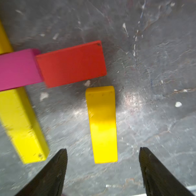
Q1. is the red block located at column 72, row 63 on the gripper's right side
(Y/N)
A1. N

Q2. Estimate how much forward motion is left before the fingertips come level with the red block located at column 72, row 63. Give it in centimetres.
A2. Around 3.8 centimetres

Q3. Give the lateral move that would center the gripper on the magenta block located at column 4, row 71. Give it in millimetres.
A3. Left: 89 millimetres

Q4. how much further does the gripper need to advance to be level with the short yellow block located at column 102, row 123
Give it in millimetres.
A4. Around 32 millimetres

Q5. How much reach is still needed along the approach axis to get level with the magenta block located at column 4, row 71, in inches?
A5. Around 1.4 inches

